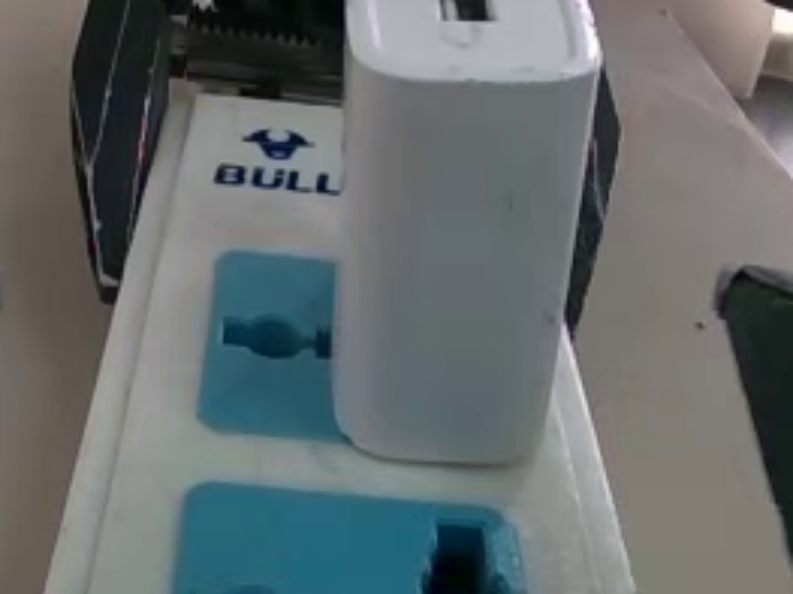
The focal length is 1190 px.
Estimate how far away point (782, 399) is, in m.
0.094
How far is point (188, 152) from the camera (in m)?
0.185
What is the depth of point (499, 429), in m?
0.128
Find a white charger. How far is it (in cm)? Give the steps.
Pixel: (468, 19)
Endpoints: (345, 191), (577, 200)
Size in the image = sqrt((577 - 345)^2 + (200 - 191)^2) = 232 px
Real size: about 2.3 cm
Depth = focal length * real size / size in the image = 1190 * 2.3 / 232 = 11.8 cm
